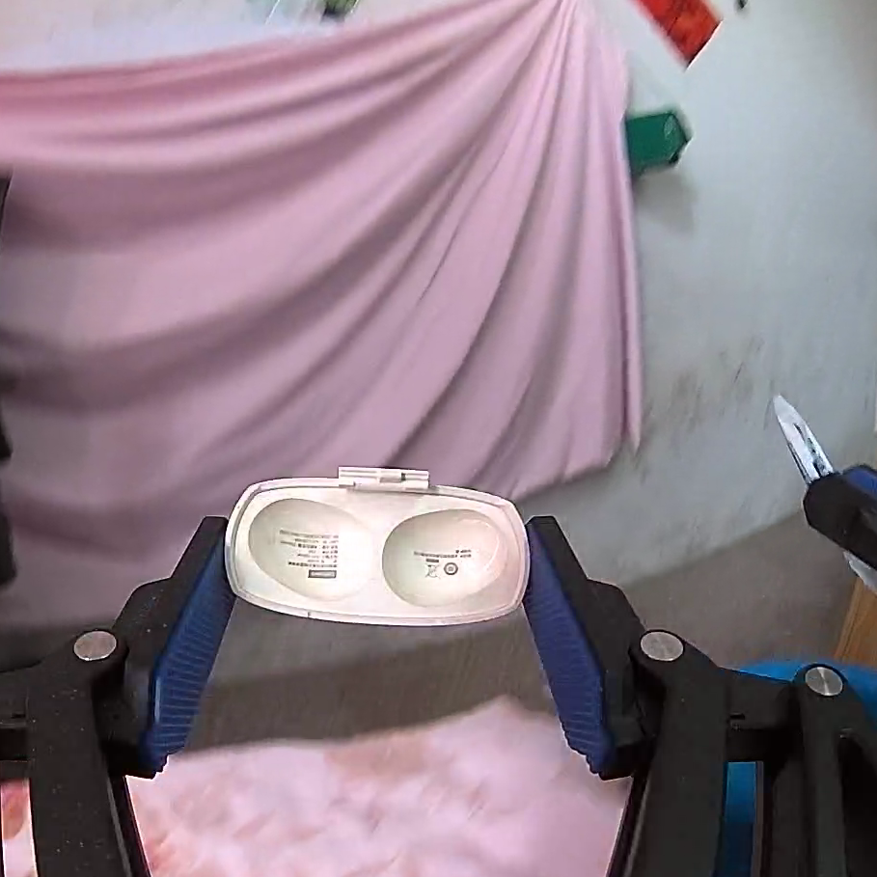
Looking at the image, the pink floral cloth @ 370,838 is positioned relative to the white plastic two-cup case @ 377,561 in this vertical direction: down.
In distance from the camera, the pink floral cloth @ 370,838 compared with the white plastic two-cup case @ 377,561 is farther.
